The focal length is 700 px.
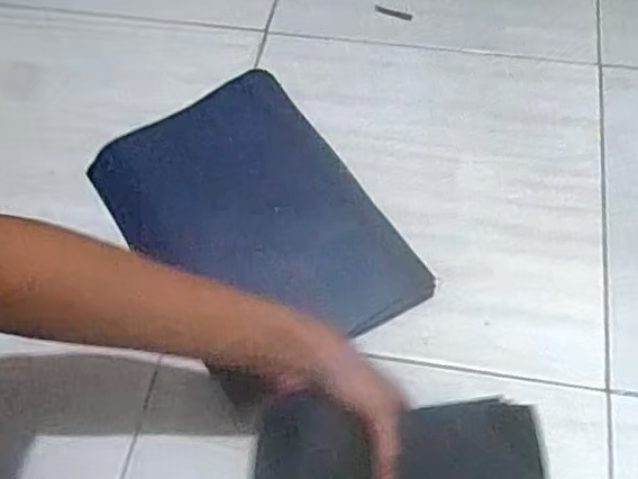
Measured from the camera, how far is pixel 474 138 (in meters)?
0.765

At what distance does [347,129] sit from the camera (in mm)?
778

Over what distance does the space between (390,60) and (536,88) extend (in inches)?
6.88

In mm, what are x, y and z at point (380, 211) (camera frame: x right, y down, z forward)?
(62, -28, 707)

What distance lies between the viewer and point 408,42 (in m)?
0.856

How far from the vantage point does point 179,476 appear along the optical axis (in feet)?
1.933

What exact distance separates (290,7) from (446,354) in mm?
512

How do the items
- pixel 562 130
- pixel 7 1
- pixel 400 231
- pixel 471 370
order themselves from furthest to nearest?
1. pixel 7 1
2. pixel 562 130
3. pixel 400 231
4. pixel 471 370

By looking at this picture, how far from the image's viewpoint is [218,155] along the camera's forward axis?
74.7 cm

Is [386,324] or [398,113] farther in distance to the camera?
[398,113]

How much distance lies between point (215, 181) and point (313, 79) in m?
0.190

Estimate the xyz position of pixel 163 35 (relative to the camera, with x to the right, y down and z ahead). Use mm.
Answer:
(-198, -260, 904)

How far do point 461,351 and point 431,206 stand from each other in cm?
16.2

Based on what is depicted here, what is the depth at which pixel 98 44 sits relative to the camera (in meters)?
0.927

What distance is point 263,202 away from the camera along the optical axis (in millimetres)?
722

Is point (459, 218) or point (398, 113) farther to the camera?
point (398, 113)

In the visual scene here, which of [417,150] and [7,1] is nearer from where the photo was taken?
[417,150]

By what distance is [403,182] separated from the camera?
2.419 feet

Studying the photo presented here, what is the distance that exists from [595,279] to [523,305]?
0.075m

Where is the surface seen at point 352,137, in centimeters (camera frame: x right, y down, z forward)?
(3.7, -11.2, 77.3)

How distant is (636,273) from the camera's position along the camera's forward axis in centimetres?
66.7

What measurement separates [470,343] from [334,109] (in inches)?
12.46

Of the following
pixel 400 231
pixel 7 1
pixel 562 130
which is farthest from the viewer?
pixel 7 1
